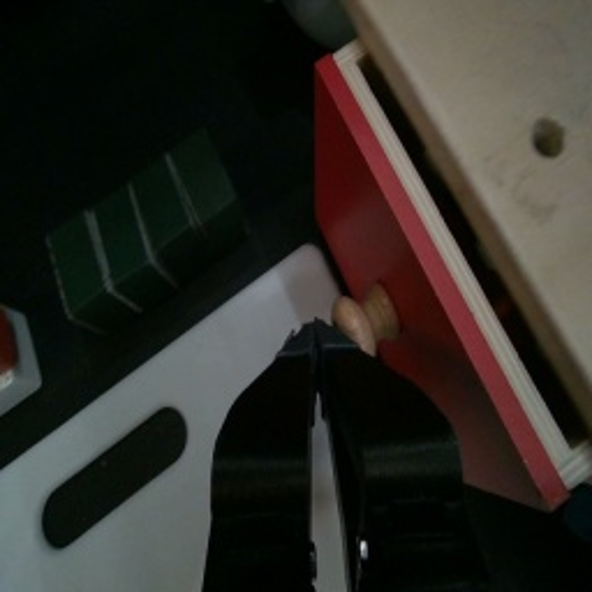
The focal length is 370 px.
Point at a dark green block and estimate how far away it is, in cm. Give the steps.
Position in the image: (135, 274)
Endpoints: (107, 261), (145, 244)
Span in pixels = √((145 − 107)² + (261 − 244)²) = 42 px
True span ≈ 1.9 cm
Distance from the camera = focal length × true span / span in pixels = 370 × 1.9 / 42 = 16.7 cm
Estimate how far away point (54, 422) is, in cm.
19.7
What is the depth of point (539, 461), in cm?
9.1
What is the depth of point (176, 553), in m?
0.179
